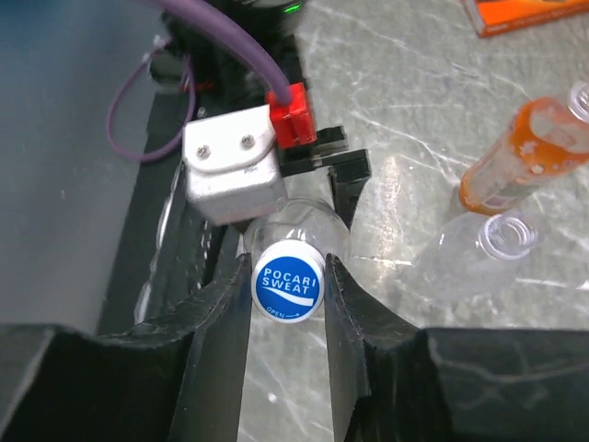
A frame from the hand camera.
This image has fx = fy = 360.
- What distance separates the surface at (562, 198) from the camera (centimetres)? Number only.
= 44.4
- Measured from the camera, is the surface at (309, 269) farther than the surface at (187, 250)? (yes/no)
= no
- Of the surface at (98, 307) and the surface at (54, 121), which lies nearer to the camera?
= surface at (98, 307)
